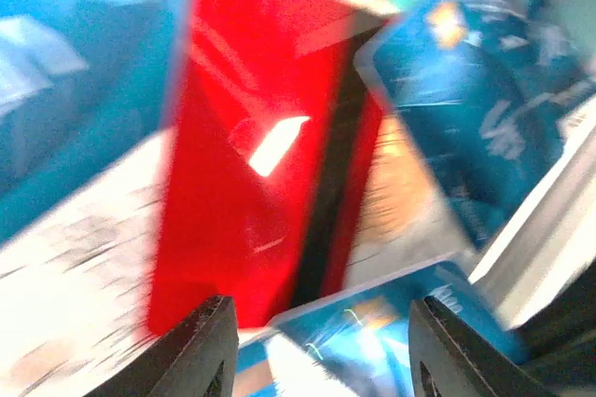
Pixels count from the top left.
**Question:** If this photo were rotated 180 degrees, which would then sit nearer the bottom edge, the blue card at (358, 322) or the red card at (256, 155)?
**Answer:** The red card

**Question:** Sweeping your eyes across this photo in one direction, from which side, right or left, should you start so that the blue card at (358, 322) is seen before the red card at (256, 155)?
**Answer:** Right

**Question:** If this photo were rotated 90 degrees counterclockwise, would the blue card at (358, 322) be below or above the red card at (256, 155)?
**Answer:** Above

